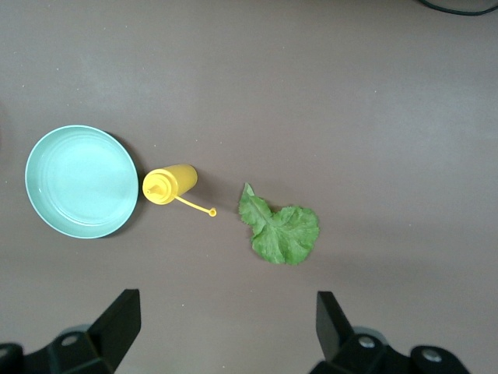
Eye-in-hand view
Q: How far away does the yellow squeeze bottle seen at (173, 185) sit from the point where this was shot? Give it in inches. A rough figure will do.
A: 16 in
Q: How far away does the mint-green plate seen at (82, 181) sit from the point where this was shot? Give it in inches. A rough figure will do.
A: 21 in
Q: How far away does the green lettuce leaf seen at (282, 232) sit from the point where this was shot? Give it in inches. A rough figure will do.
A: 21 in
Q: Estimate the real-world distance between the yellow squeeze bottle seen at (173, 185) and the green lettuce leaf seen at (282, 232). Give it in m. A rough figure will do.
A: 0.23 m
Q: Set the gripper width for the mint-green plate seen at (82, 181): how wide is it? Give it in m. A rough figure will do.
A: 0.20 m
